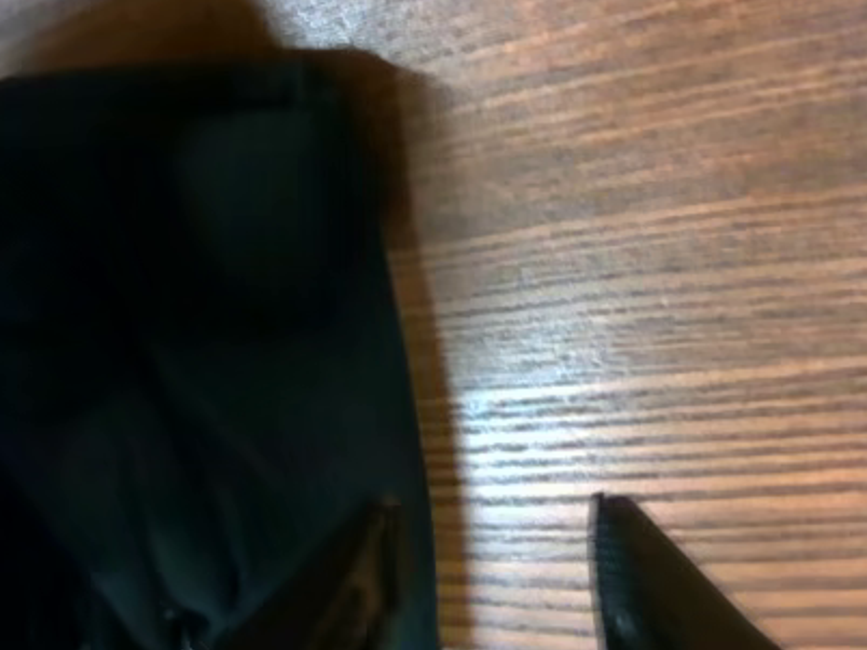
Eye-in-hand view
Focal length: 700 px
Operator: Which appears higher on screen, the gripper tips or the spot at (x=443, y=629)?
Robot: The gripper tips.
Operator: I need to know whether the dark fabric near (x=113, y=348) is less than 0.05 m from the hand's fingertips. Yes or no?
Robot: No.
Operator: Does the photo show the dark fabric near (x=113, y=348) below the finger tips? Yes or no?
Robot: No.
